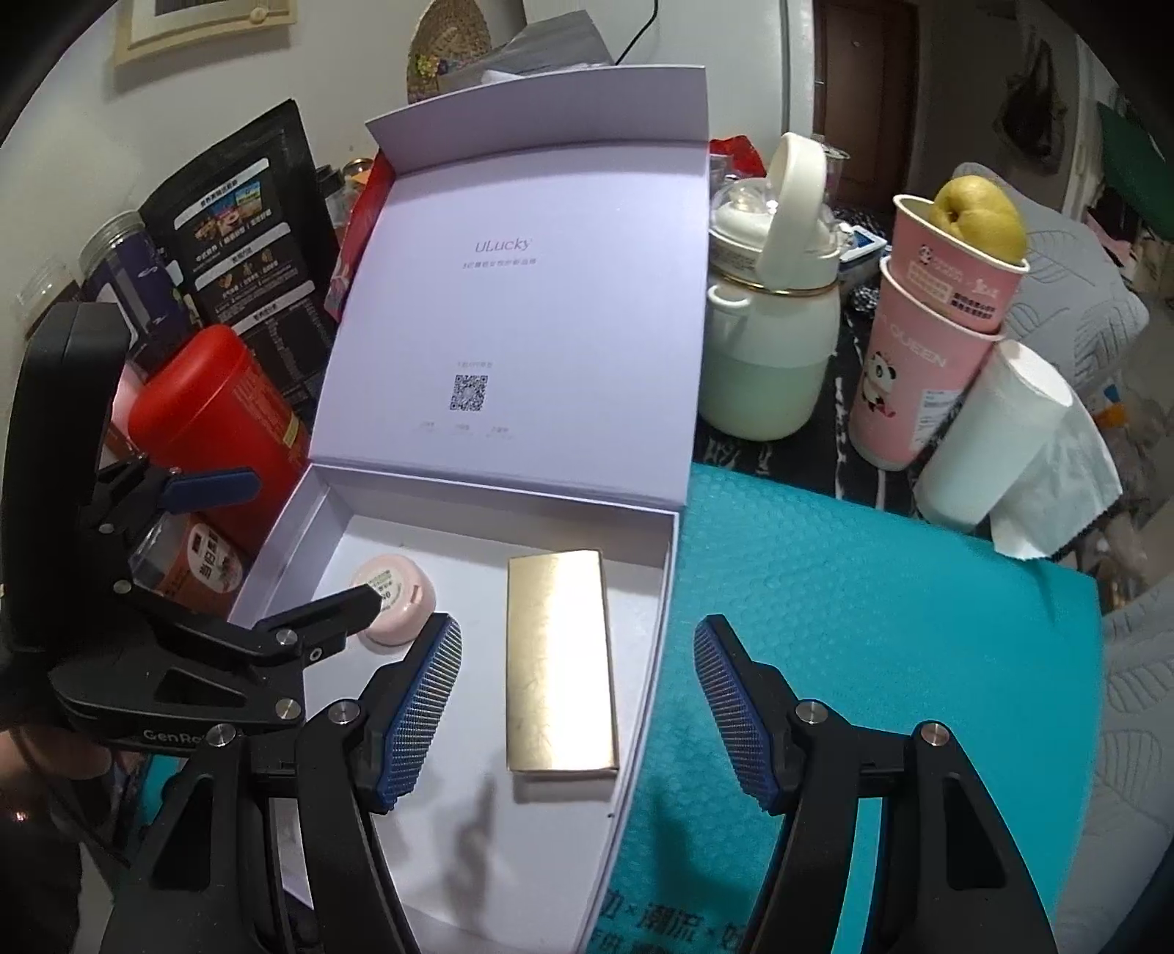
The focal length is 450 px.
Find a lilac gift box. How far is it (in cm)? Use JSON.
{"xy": [295, 515], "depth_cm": 23.6}
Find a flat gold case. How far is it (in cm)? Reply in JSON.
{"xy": [561, 662], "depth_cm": 17.9}
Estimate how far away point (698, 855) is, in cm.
15.4
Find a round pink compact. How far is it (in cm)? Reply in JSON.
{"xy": [394, 596], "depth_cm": 22.3}
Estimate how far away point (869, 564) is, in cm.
21.6
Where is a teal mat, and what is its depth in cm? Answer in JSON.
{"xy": [882, 624], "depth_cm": 19.7}
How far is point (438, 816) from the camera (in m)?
0.175
